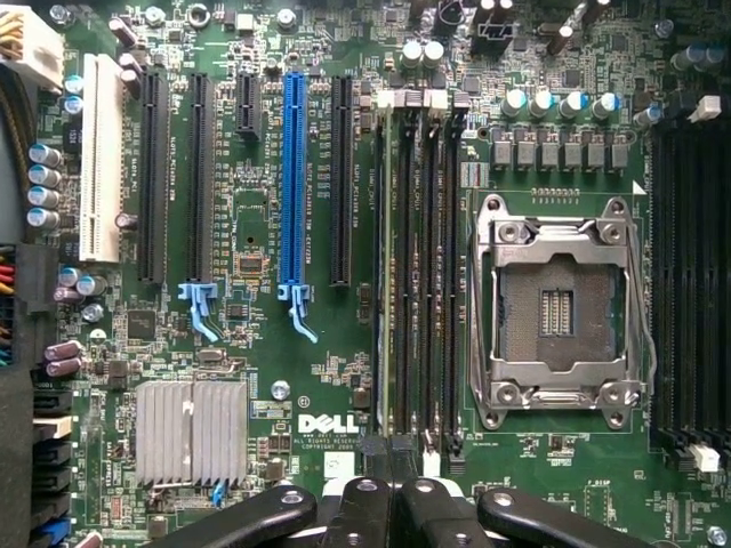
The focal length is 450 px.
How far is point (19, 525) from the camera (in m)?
0.167
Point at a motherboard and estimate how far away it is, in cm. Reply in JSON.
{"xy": [338, 223], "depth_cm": 19.5}
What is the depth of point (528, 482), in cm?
19.9
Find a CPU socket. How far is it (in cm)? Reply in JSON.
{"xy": [552, 301], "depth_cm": 19.9}
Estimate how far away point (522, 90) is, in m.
0.202
